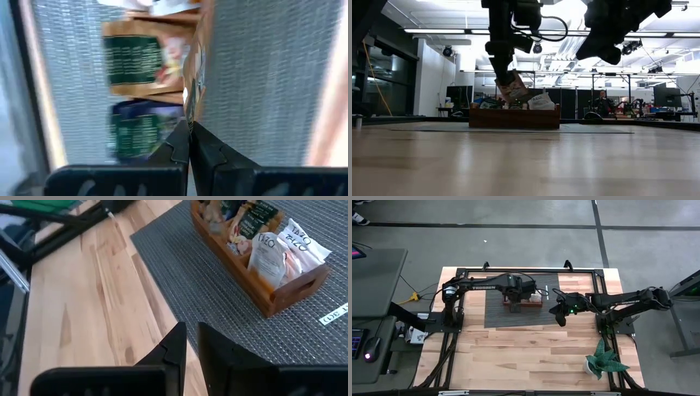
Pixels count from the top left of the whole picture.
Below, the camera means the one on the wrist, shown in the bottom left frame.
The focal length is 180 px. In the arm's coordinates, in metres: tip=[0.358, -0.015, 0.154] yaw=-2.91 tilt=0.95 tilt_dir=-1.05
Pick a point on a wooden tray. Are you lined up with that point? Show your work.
Wooden tray: pixel (245, 275)
Going straight down, the gripper lands at: (229, 369)
Error right in the image ≈ 0.045 m
Error up in the image ≈ 0.112 m
Image right, in the arm's axes = (cos(yaw), sin(yaw)) = (cos(-2.91), sin(-2.91)) = (-0.973, -0.230)
Image up, in the arm's axes = (-sin(yaw), cos(yaw)) = (0.230, -0.973)
Move = error right × image right + error up × image up = 0.045 × (-0.973, -0.230) + 0.112 × (0.230, -0.973) = (-0.018, -0.119) m
Goal = tip + move = (0.358, -0.015) + (-0.018, -0.119) = (0.340, -0.134) m
Length of the move = √((-0.018)² + (-0.119)²) = 0.120 m
Lined up (within 0.02 m)? 0.120 ≥ 0.02, so no
